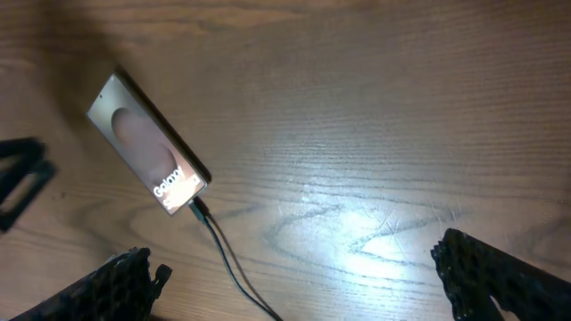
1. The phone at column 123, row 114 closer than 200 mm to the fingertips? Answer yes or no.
No.
